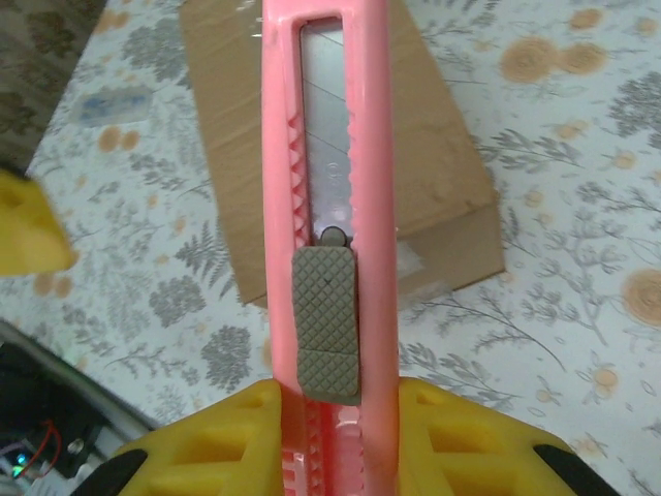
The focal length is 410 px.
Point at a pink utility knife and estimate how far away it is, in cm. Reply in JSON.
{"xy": [331, 186], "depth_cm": 8.2}
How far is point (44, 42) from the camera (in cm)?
62.8
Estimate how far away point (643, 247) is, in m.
0.288
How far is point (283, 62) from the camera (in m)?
0.079
